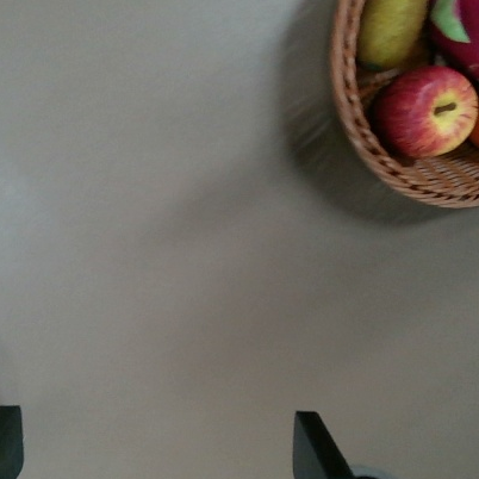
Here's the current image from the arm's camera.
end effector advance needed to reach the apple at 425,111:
19.6 centimetres.
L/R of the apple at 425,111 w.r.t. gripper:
Right.
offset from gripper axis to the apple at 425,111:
19.0 centimetres right, 16.0 centimetres up.
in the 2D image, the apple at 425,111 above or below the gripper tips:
Above.
